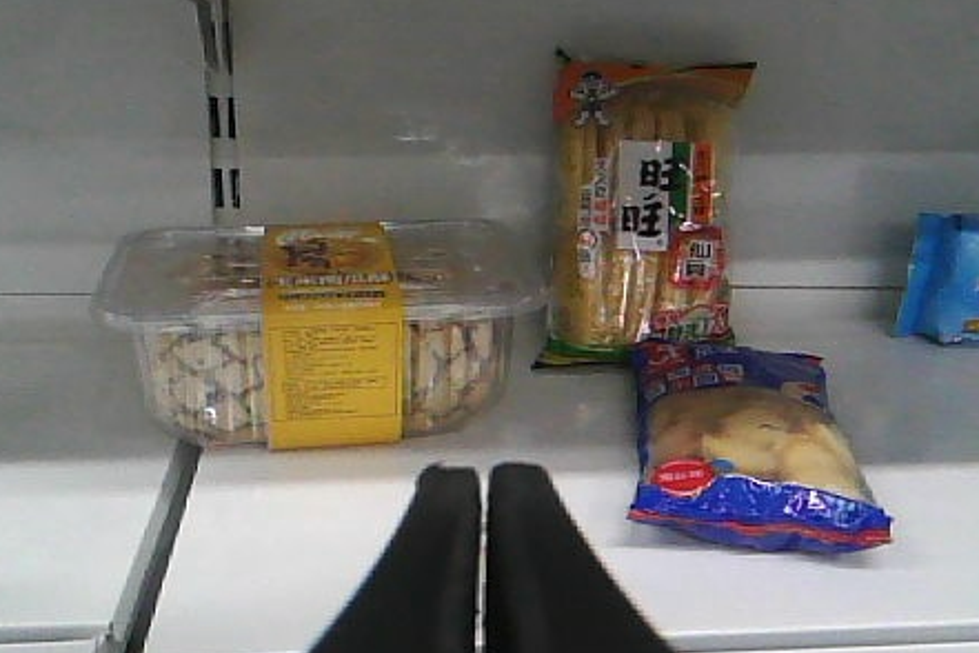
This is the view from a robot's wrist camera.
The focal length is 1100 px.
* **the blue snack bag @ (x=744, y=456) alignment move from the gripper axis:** 13.3 cm to the right / 20.7 cm down
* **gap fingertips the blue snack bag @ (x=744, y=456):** 44.3 cm
